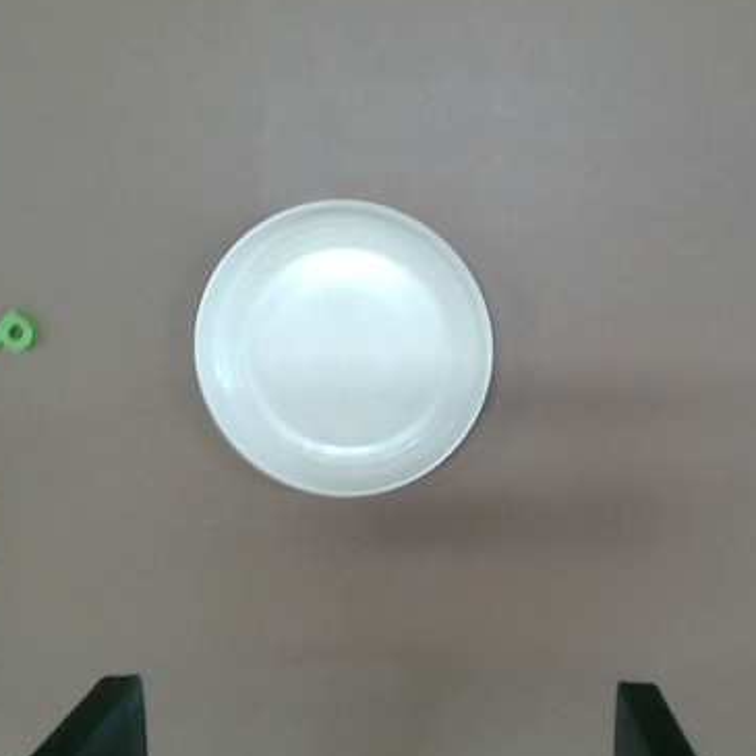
the depth at the beige plate at pixel (342, 346)? Answer in inches. Digits only. 21.9
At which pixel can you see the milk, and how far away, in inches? No milk in view.
